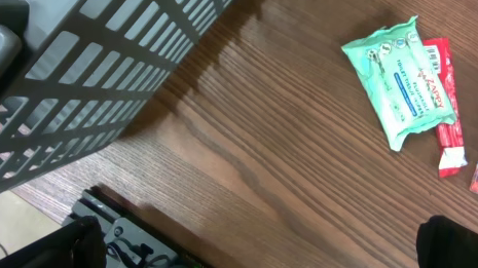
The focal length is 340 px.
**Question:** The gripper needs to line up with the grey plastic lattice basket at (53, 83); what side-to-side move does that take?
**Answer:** 0.101 meters to the left

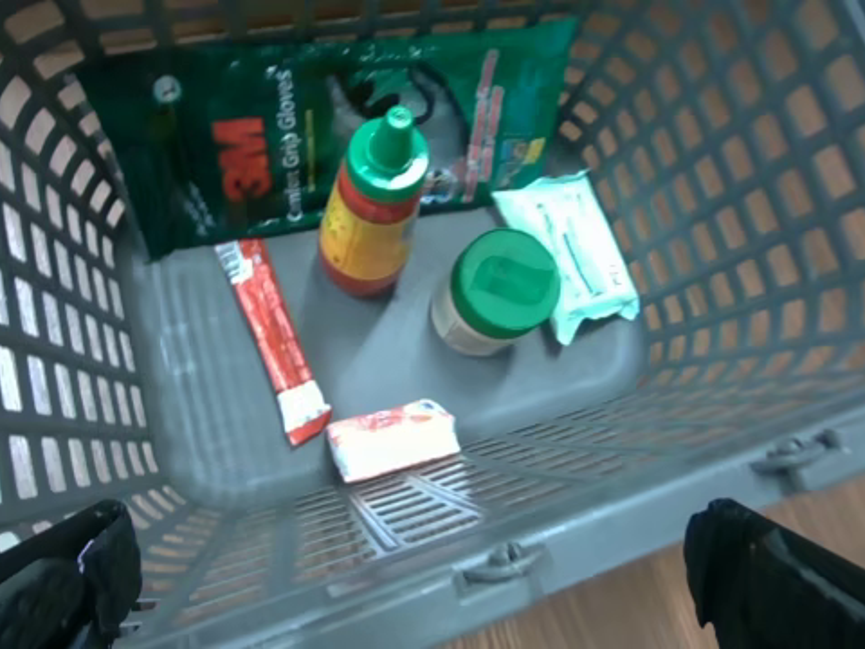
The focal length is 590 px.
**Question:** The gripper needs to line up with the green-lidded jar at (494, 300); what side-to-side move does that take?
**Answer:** 0.044 meters to the right

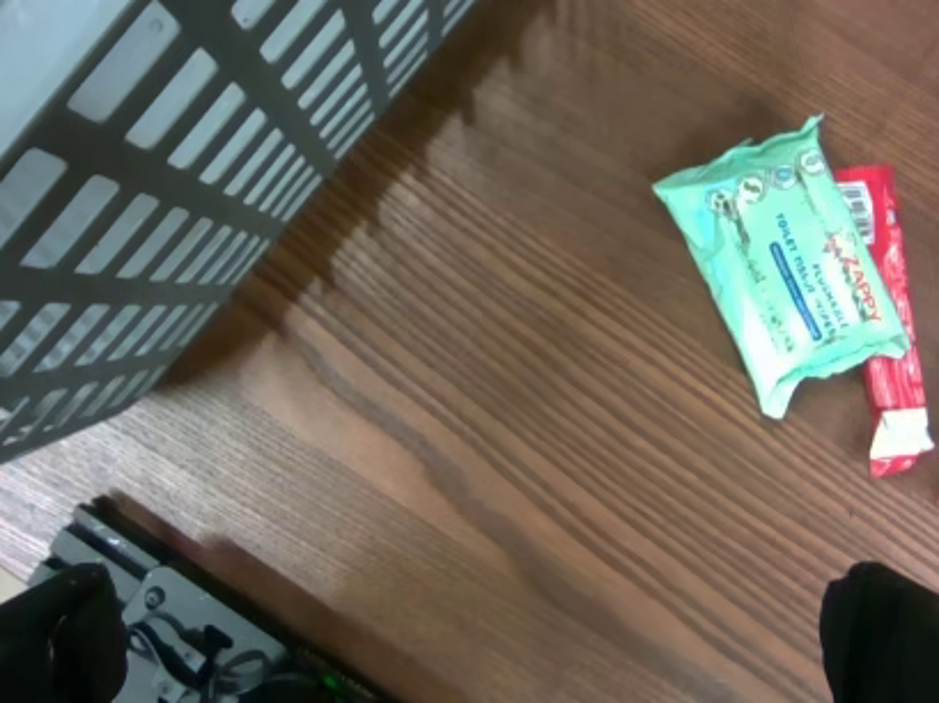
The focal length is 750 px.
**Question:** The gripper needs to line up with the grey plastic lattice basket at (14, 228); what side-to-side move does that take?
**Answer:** 0.095 meters to the left

